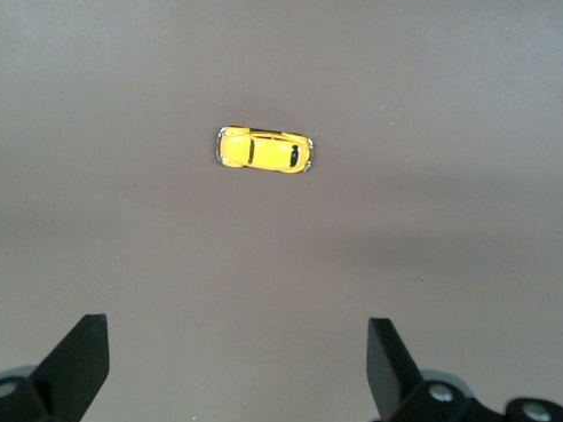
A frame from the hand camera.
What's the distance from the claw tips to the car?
approx. 13.9 inches
